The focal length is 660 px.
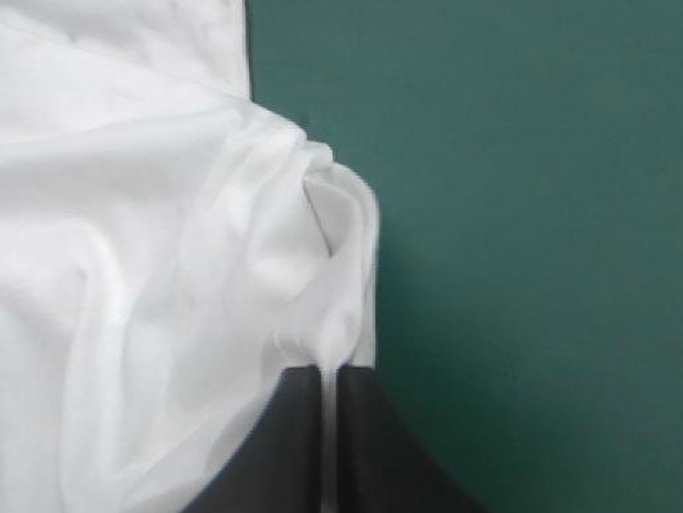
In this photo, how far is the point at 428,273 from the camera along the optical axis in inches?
8.43

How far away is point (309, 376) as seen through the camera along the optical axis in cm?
11.3

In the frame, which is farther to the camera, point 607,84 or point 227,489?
point 607,84

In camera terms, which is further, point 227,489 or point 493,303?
point 493,303

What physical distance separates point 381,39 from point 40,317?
151 mm

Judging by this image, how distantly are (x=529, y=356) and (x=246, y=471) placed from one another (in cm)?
14.2

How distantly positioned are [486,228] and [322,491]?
0.399 ft

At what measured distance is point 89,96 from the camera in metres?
0.234

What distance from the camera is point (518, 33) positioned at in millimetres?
219

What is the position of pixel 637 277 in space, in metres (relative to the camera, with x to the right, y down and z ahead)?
(0.090, 0.006, 0.205)

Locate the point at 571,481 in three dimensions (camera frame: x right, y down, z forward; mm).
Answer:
(68, 67, 202)

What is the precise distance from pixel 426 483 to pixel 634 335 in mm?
145

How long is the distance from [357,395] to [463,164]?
12.9 cm

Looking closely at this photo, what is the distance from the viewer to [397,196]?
21.8cm

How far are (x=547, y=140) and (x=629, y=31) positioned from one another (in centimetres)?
4.3

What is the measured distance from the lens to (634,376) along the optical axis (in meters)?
0.203

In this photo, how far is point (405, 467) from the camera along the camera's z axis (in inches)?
3.35

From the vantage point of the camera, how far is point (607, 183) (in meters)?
0.209

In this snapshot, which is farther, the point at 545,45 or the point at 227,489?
the point at 545,45

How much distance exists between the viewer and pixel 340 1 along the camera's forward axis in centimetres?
23.2

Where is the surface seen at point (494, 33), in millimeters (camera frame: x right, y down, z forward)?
(51, -74, 219)
